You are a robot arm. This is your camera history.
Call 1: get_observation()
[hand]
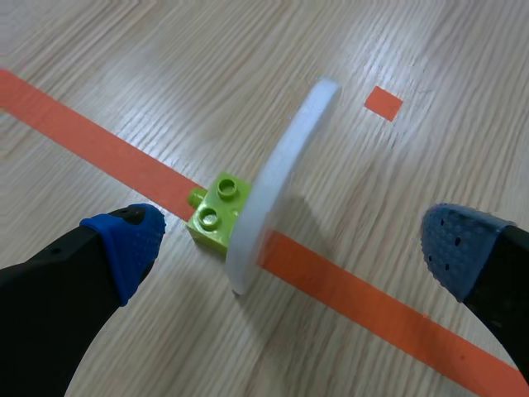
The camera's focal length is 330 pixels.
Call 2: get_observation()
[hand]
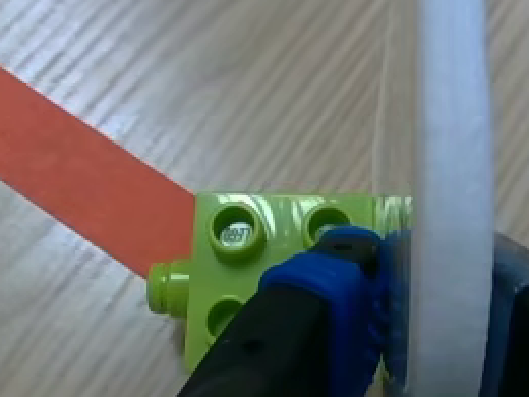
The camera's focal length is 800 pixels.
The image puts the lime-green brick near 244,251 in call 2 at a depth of 17.3 cm.
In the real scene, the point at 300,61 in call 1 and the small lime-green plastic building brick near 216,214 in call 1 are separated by 12.1 cm, point to point.
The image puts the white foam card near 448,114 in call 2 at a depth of 9.3 cm.
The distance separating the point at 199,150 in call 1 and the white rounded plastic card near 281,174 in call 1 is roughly 11.5 cm.
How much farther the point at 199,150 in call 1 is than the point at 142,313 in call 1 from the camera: 3.0 cm.
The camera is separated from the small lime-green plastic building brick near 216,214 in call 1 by 14.9 cm.
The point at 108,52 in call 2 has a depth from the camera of 18.6 cm.
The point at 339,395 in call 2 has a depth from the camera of 12.9 cm.
